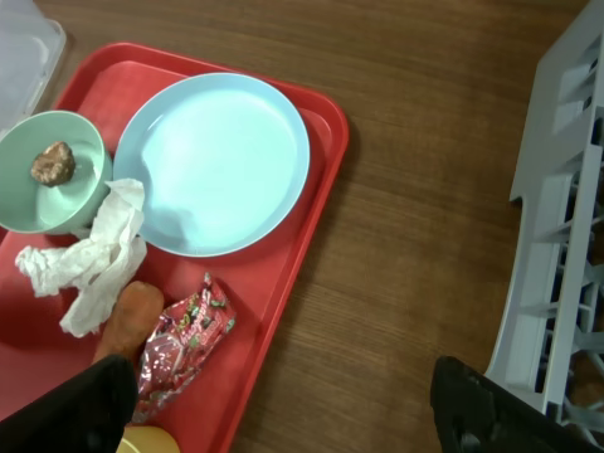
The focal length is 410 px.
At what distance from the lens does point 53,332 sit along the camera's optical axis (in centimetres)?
35.3

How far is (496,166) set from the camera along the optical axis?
375mm

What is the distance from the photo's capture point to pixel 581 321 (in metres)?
0.314

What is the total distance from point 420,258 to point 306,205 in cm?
10.9

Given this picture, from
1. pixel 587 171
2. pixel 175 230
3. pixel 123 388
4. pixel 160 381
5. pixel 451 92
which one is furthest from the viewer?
pixel 451 92

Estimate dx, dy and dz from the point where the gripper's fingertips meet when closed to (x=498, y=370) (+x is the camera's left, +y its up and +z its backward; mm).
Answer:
(-139, -64, -189)

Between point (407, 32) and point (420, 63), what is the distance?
0.135ft

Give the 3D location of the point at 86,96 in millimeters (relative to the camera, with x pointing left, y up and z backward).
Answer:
(233, 141, -426)

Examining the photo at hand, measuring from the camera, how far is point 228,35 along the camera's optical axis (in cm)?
44.0

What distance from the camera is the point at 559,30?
1.353 ft

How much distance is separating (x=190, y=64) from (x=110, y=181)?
157 mm

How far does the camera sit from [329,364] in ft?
1.097

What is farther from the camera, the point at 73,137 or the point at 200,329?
the point at 73,137

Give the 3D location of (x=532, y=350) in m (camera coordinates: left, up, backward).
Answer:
(-0.148, -0.080, -0.269)

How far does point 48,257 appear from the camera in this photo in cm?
35.5

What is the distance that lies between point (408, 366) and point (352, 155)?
0.191 metres

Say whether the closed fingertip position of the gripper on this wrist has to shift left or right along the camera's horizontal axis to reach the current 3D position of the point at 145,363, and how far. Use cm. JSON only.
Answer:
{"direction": "left", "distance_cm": 12.2}

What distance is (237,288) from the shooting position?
35.4 centimetres

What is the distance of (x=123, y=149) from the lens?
383 mm

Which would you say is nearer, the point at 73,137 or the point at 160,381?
the point at 160,381

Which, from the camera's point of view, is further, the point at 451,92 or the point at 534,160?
the point at 451,92

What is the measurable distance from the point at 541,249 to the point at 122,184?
1.059 feet

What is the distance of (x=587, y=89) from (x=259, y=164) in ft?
0.849

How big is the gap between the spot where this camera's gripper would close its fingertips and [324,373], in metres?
0.253

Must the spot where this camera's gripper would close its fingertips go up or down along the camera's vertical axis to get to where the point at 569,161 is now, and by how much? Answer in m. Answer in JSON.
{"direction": "up", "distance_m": 0.079}

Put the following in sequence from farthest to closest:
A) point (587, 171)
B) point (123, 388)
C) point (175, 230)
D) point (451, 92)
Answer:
point (451, 92) > point (175, 230) > point (587, 171) > point (123, 388)

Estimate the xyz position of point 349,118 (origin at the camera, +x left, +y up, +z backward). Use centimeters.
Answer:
(-4.5, 10.5, -39.9)
